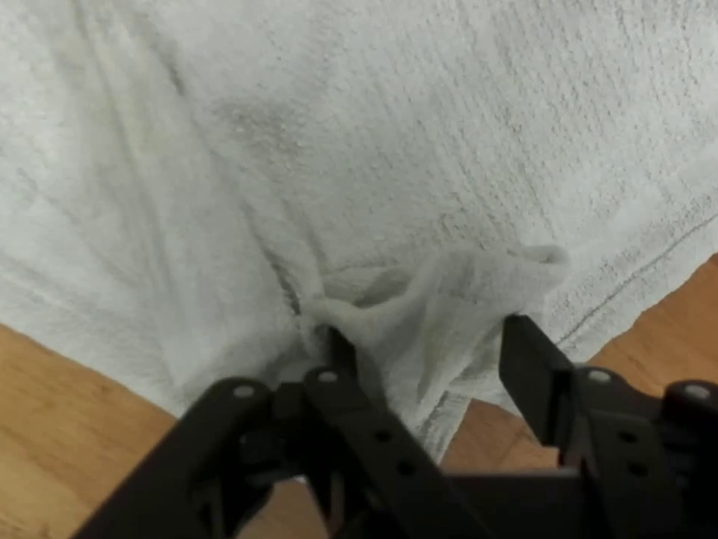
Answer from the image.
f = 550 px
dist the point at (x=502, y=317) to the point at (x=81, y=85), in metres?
It's about 0.149 m.
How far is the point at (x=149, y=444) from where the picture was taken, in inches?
I'd estimate 7.1 in.
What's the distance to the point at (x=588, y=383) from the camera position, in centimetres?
I'd estimate 12.5 cm.
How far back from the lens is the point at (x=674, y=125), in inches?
8.8 in from the camera.
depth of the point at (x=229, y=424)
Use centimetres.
10.5 cm.
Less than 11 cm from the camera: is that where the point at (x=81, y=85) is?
no
